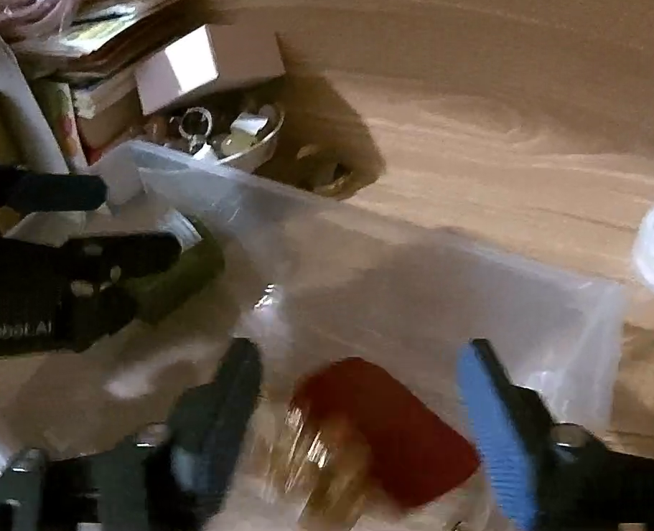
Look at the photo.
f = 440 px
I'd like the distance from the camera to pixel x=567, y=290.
about 14.1 centimeters
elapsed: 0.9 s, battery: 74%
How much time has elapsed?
0.9 seconds have elapsed.
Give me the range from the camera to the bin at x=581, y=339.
about 14.8 centimeters
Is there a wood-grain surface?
Yes, there is.
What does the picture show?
Black robot grippers work over a clear plastic container holding a red object and a shiny gold-brown one, on a wood-grain surface with assorted items and a small box behind.
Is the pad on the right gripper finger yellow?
No, it's blue.
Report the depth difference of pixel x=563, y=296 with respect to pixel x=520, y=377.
about -3.9 centimeters
